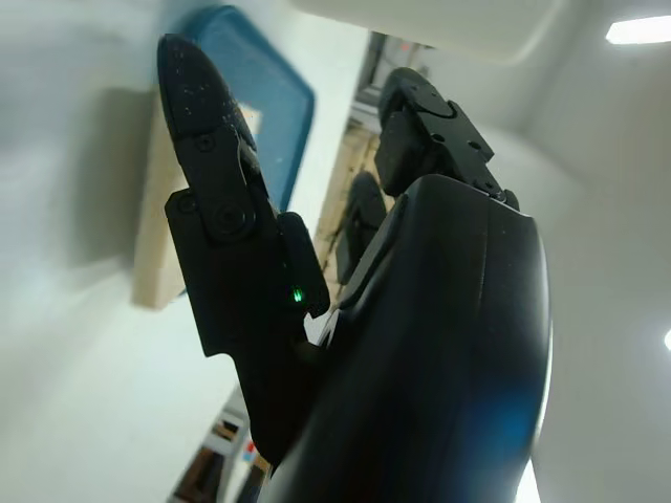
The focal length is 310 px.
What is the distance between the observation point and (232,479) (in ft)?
4.66

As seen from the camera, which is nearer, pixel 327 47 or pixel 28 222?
pixel 28 222

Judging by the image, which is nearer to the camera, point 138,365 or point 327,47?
point 138,365

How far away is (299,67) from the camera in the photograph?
0.986 ft

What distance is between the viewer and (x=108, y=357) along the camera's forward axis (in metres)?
0.19

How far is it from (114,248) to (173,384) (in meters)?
0.18

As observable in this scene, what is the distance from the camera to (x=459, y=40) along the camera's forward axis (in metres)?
0.20

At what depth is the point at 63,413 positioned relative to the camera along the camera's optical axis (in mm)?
164

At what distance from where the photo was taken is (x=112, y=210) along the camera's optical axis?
0.15 meters

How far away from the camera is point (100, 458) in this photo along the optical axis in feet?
0.70

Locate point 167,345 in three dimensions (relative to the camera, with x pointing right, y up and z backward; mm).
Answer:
(-126, -80, -253)

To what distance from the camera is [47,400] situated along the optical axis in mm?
150

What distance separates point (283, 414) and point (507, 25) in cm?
22.4

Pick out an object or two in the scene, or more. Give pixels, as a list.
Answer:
- slice [158,211]

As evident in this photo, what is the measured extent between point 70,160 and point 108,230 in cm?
4.0

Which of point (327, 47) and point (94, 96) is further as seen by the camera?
point (327, 47)

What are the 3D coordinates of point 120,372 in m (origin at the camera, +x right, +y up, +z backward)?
(-0.132, -0.082, -0.203)

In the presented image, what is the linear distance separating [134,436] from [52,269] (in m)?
0.19
